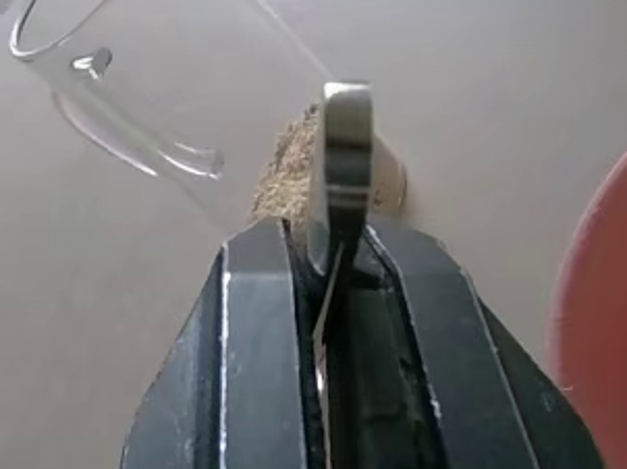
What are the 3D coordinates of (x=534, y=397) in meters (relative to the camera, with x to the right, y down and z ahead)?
(0.017, 0.013, 0.068)

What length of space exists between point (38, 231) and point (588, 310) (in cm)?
33.1

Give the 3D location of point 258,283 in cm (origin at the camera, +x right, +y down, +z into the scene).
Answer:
(-0.5, 0.5, 7.7)

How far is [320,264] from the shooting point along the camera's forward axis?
7.9cm

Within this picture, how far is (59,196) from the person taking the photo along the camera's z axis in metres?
0.430

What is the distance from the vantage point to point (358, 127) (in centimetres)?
7.1

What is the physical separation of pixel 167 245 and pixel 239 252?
269 mm

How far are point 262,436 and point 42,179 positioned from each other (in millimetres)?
424

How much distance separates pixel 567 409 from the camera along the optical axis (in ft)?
0.225

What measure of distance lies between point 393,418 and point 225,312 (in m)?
0.017

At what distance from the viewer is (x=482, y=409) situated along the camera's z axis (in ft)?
0.215

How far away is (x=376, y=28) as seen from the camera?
0.337 metres

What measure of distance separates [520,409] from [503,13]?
25.2cm

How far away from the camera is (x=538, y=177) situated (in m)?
0.249

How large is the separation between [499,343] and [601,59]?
209 mm

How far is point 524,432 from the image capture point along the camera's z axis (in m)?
0.065

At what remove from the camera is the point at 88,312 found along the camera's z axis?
355 mm

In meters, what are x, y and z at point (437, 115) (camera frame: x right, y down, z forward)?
(0.042, -0.042, 0.289)
